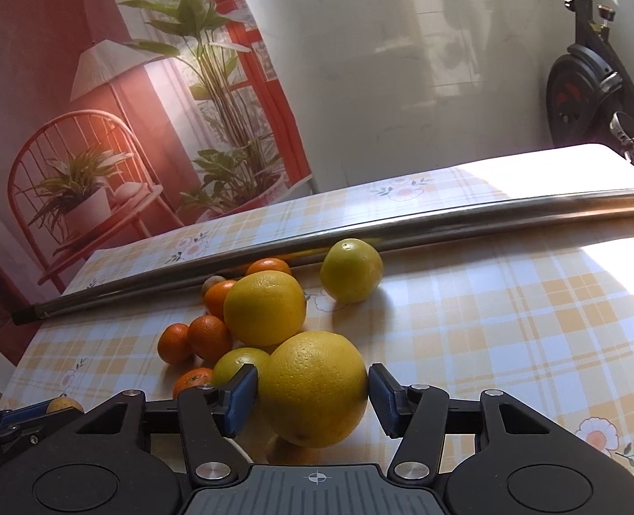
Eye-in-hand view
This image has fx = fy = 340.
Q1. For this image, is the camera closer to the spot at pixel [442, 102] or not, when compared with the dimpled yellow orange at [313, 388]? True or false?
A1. false

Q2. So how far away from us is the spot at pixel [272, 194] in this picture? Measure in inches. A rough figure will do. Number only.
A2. 44

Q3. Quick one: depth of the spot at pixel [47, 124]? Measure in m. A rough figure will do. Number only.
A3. 0.62

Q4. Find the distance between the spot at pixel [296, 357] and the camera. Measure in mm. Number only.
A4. 126

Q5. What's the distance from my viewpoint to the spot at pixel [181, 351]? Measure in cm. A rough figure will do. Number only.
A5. 25

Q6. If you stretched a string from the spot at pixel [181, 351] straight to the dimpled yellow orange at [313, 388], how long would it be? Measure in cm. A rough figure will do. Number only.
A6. 17

